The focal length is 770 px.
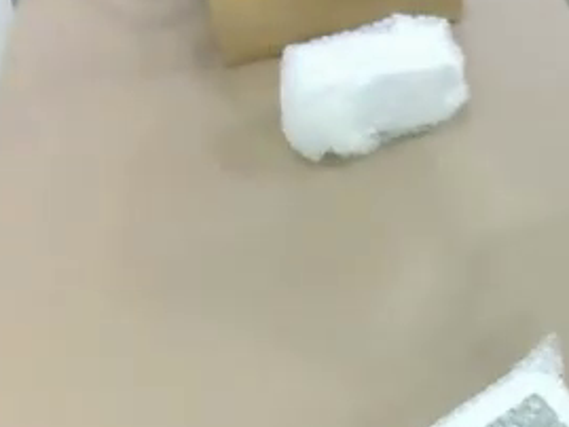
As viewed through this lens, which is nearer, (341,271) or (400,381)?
(400,381)

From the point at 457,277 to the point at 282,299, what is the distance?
0.130m

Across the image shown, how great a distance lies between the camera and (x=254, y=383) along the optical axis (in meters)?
0.522

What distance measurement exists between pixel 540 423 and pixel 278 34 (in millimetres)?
442

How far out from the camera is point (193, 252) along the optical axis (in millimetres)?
599

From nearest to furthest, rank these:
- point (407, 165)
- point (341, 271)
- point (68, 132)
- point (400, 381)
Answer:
point (400, 381)
point (341, 271)
point (407, 165)
point (68, 132)

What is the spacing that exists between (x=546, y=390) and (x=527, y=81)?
0.339 meters

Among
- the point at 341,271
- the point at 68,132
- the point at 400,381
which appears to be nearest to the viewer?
the point at 400,381

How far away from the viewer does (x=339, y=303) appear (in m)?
0.554

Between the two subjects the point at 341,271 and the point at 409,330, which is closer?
the point at 409,330

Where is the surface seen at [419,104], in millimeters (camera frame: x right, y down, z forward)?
(109, -90, 619)

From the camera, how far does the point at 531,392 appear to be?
433 millimetres

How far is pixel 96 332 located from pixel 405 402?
23.5 centimetres

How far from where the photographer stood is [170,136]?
68.4 centimetres

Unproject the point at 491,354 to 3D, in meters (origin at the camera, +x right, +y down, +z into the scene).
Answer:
(0.142, 0.096, 0.511)

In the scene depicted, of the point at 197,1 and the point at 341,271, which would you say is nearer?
the point at 341,271

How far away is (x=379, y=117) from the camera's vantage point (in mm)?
613

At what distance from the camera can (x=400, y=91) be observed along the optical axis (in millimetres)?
605

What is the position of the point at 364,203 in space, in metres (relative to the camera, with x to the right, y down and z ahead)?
(0.063, -0.008, 0.608)

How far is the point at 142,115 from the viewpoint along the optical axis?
706 mm

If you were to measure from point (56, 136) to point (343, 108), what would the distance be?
0.933ft

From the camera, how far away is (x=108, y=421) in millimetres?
516

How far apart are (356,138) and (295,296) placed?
0.141 m
